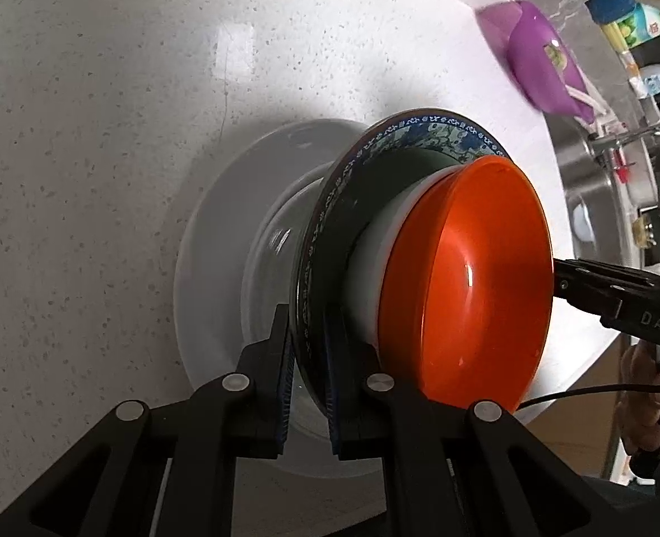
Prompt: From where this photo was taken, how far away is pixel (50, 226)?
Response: Pixel (50, 226) sits about 0.120 m away.

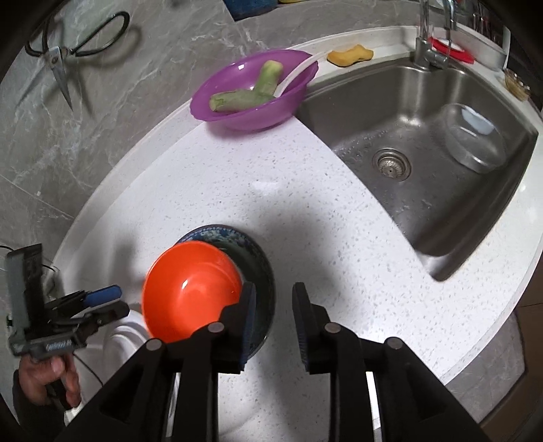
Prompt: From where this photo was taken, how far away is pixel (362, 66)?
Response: Pixel (362, 66) sits about 0.313 m away.

